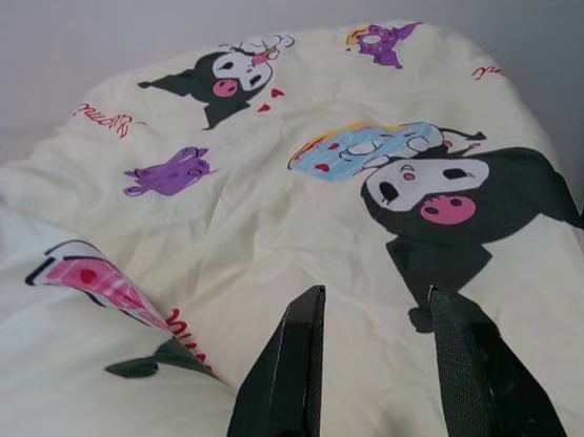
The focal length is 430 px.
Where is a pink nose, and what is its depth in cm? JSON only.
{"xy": [446, 200], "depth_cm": 32.5}
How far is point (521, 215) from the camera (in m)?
0.29
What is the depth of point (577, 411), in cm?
19.0
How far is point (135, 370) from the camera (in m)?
0.15
